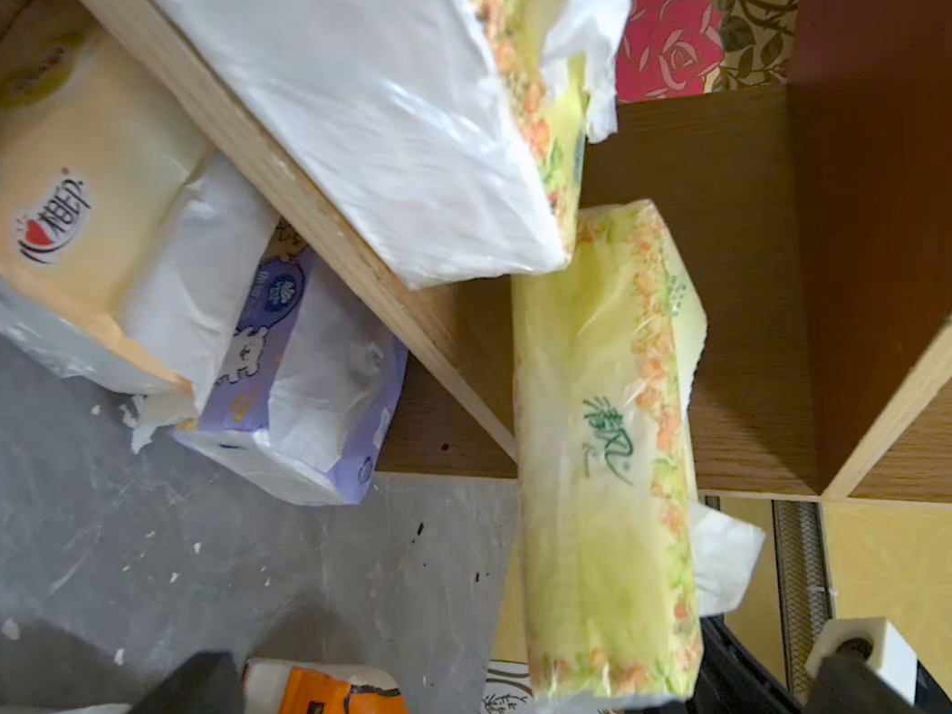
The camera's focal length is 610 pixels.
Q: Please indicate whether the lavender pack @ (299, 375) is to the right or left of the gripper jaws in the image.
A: left
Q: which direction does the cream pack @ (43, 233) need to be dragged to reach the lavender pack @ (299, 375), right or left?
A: right
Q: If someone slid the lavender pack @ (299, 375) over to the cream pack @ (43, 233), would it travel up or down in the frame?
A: up
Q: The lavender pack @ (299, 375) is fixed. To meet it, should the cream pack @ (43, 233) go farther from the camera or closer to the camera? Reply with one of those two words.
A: farther
